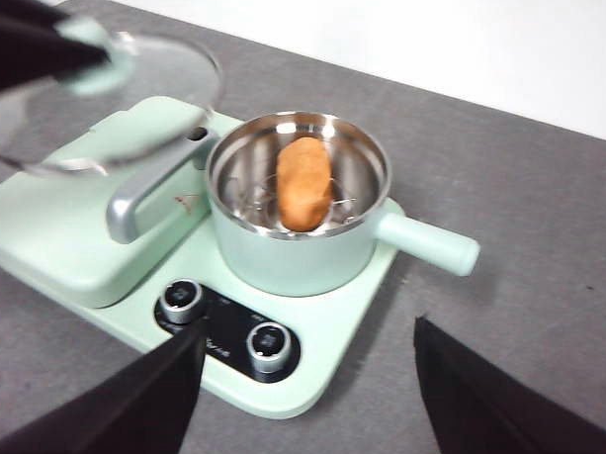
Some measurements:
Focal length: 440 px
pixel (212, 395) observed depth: 390 millimeters
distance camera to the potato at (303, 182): 370 millimeters
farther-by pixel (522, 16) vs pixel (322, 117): 193 millimeters
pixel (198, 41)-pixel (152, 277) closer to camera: pixel (152, 277)
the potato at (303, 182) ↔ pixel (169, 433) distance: 285 millimeters
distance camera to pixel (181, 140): 419 millimeters
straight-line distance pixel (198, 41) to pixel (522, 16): 542 millimeters
